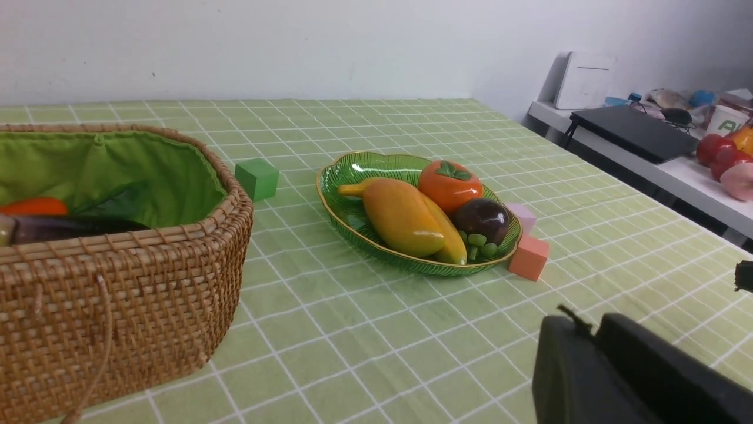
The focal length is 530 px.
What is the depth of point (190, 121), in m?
0.709
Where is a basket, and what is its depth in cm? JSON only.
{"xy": [117, 294], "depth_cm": 30.6}
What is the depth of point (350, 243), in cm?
56.7
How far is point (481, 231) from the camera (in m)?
0.576
